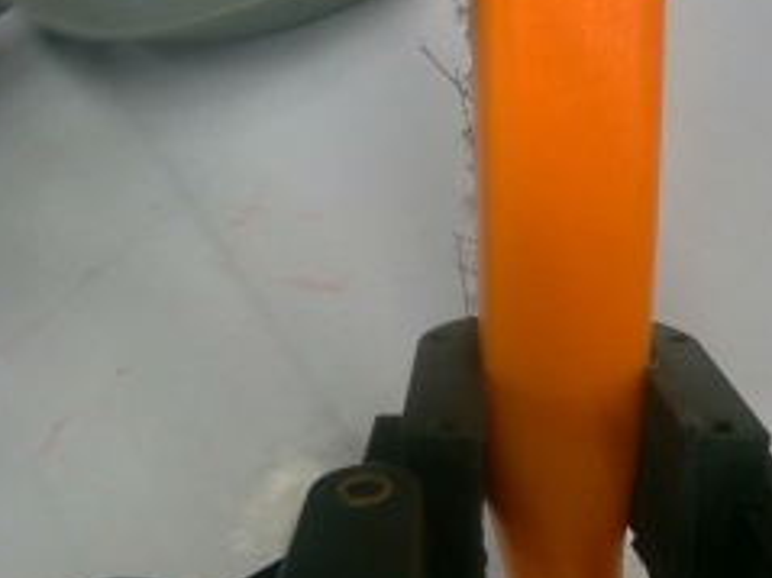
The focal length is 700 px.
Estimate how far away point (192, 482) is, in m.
0.21
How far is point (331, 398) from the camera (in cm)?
21.1
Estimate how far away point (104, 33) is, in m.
0.23
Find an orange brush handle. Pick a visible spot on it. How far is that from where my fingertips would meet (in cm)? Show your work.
Where the fingertips would meet: at (545, 379), depth ≈ 11.2 cm
Orange brush handle: at (570, 4), depth ≈ 7.8 cm
Ahead = object depth - fingertip depth = 7.8 - 11.2 = -3.4 cm
Right of the fingertips ≈ 0.0 cm
Down from the fingertips ≈ -4.4 cm
Distance = √(ahead² + right² + down²) = √((-3.4)² + 0.0² + (-4.4)²) = 5.6 cm
